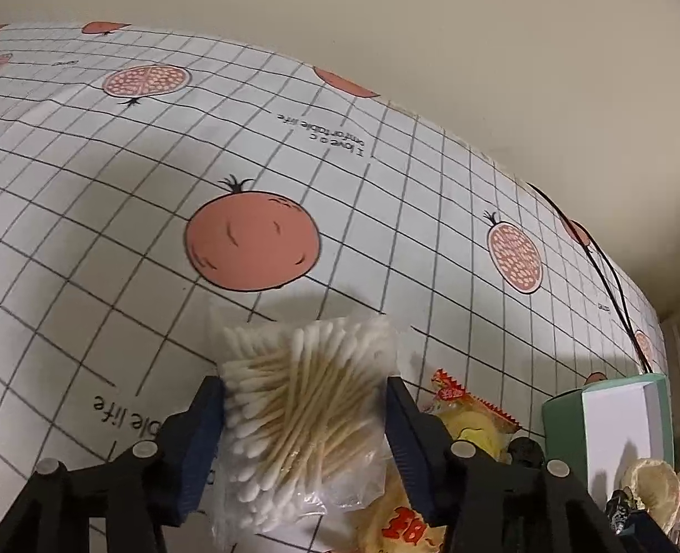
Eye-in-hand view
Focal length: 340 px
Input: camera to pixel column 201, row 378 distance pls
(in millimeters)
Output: 126 millimeters.
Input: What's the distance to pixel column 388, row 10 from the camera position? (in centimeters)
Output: 26.0 centimeters.
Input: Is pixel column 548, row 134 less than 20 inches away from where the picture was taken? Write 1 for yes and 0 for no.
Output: 1
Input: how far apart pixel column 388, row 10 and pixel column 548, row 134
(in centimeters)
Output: 21.4 centimeters.
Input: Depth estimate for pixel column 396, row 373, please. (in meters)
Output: 0.127 meters.
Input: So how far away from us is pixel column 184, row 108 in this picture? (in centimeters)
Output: 20.4 centimeters.
